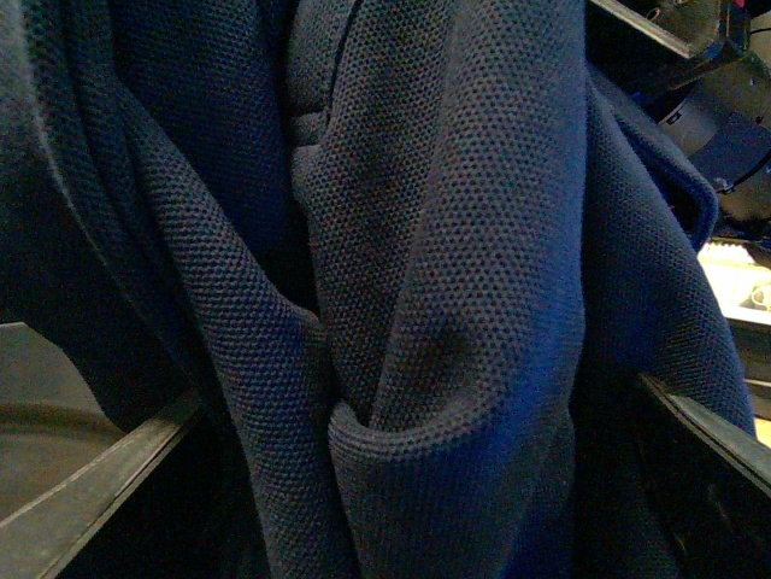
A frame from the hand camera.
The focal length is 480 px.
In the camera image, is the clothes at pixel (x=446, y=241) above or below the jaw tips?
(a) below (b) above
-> (b) above
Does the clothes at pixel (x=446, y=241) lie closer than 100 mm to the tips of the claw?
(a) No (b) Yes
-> (b) Yes
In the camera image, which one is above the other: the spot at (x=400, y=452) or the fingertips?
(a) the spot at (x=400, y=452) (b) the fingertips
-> (b) the fingertips
